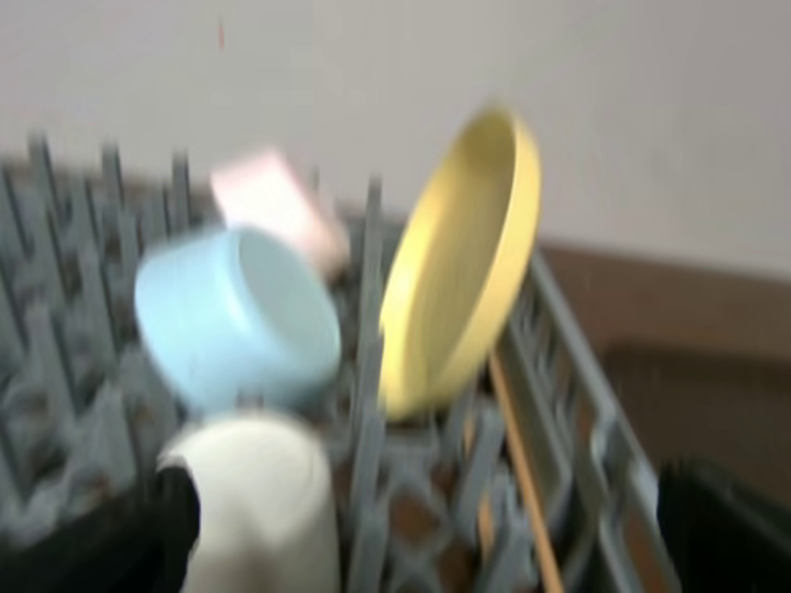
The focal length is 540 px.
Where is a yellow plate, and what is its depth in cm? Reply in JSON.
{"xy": [463, 249], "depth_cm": 32.9}
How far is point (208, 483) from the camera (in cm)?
16.9
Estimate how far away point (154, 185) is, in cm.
59.6
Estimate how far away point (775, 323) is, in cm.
55.5
